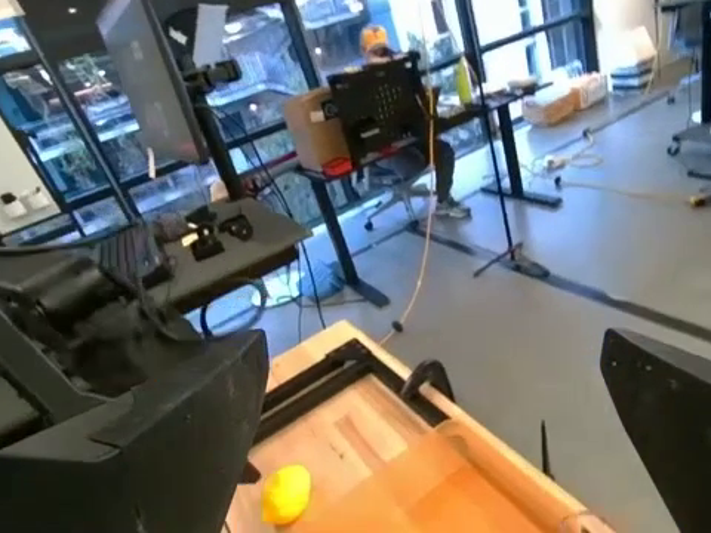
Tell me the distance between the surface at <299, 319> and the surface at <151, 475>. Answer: 2.73 metres or so.
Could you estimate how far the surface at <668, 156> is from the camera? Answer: Looks like 3.18 metres.
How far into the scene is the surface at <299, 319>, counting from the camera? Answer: Somewhere near 2.77 metres.
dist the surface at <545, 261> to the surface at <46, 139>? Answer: It's about 3.03 metres.
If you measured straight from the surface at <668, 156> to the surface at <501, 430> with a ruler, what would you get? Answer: Around 2.66 metres, point to point.
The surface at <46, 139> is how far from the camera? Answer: That's 3.08 metres.
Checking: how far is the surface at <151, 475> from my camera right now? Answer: 0.07 metres, roughly.
